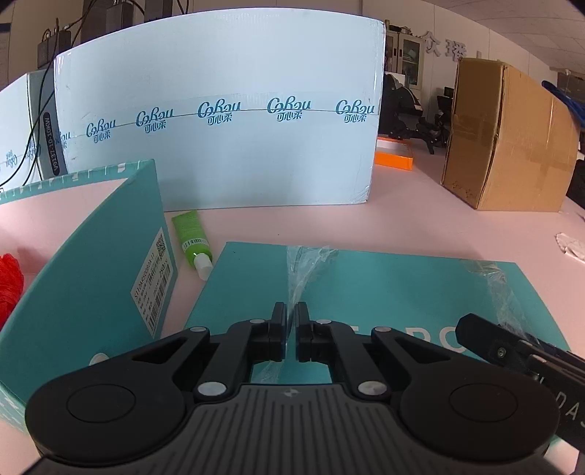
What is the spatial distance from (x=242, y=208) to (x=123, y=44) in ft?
0.908

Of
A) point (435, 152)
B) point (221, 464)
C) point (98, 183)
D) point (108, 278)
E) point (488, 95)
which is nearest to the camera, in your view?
point (221, 464)

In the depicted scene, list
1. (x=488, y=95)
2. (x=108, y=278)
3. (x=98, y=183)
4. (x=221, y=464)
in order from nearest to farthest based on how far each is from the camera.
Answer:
(x=221, y=464) < (x=108, y=278) < (x=98, y=183) < (x=488, y=95)

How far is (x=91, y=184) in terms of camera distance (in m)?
0.178

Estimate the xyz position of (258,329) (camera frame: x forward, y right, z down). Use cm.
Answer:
(10.1, -1.3, 3.2)

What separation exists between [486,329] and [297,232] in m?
0.235

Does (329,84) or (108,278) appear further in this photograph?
(329,84)

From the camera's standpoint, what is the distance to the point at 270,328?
0.105m

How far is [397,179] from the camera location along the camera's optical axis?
48.0cm

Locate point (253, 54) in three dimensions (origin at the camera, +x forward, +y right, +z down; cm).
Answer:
(25.0, -4.2, -21.4)

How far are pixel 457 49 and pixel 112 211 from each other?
456.7 centimetres

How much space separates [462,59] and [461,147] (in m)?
0.170

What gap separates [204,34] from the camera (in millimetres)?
228

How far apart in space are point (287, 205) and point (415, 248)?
175 mm

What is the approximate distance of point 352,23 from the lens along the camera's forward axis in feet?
0.772

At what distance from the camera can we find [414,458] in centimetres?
3.6

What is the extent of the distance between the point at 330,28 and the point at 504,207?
16.65 inches

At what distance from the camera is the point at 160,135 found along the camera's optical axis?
0.941 feet

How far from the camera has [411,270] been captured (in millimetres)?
206

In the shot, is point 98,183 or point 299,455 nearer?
point 299,455

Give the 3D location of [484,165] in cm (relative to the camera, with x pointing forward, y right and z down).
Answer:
(35.0, 31.4, -13.0)

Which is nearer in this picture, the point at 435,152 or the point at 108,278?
the point at 108,278

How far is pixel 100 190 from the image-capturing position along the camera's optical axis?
0.595ft
